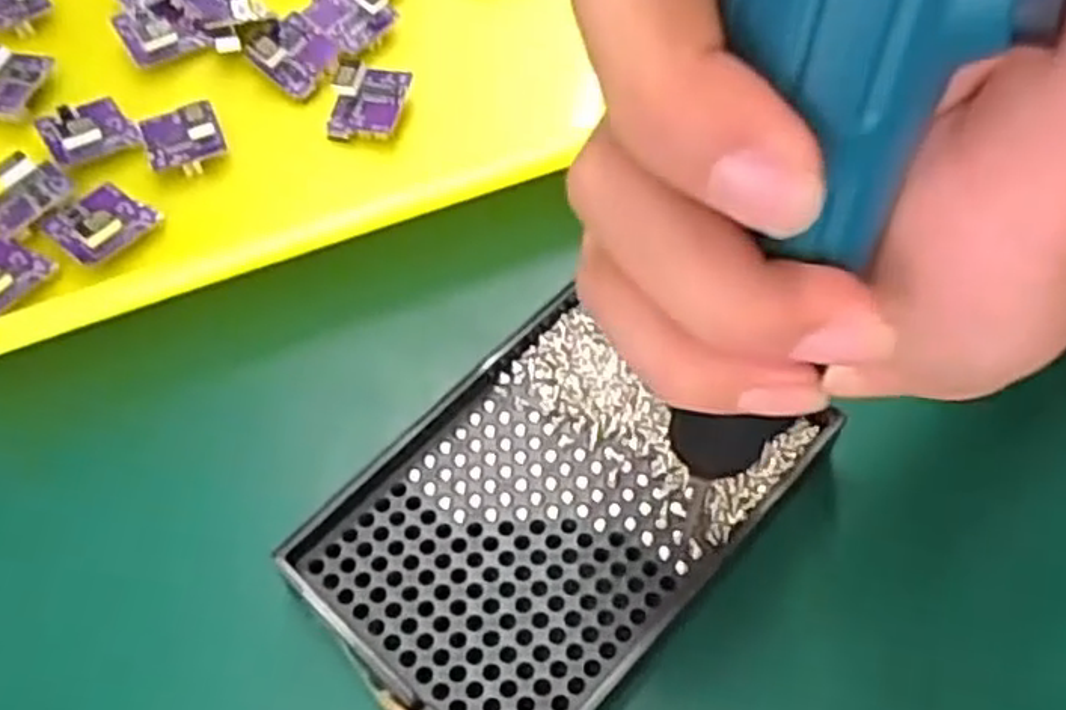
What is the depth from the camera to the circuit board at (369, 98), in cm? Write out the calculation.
Opposite edges: (333, 103), (408, 103)
Real size across the view ~ 2.7 cm
Apparent size = 408 - 333 = 75 px
Focal length ~ 960 px
Depth = focal length * real size / apparent size = 960 * 2.7 / 75 = 34.6 cm
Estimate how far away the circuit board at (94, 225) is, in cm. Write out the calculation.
Opposite edges: (69, 257), (148, 205)
Real size across the view ~ 3.0 cm
Apparent size = sqrt((148 - 69)**2 + (257 - 205)**2) = 95 px
Depth = focal length * real size / apparent size = 960 * 3.0 / 95 = 30.3 cm
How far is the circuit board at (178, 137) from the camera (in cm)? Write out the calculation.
Opposite edges: (146, 155), (221, 127)
Real size across the view ~ 2.8 cm
Apparent size = sqrt((221 - 146)**2 + (155 - 127)**2) = 80 px
Depth = focal length * real size / apparent size = 960 * 2.8 / 80 = 33.6 cm
